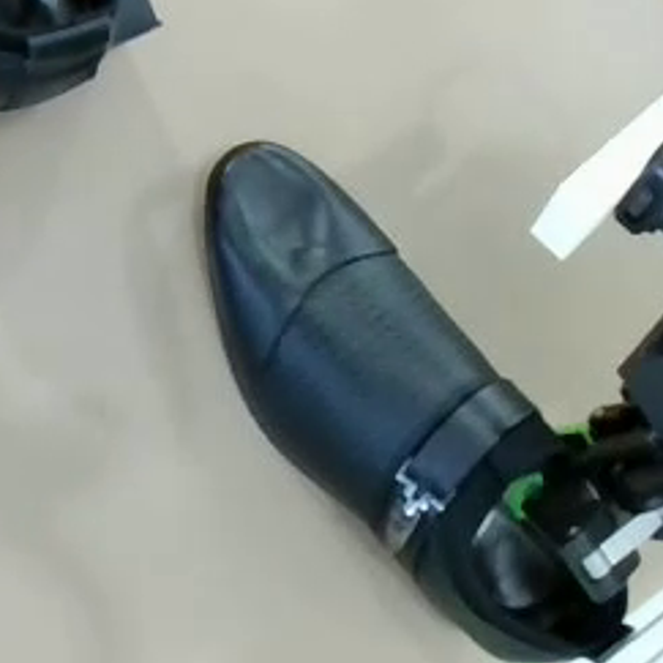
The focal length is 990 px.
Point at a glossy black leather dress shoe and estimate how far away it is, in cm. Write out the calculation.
Position in the image: (372, 394)
Edges: (208, 199), (601, 653)
Apparent size = √((601 − 208)² + (653 − 199)²) = 600 px
Real size ≈ 26.0 cm
Depth = focal length × real size ÷ apparent size = 990 × 26.0 ÷ 600 = 42.9 cm
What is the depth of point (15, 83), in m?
0.271
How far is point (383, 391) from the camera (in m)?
0.398
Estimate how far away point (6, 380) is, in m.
0.415
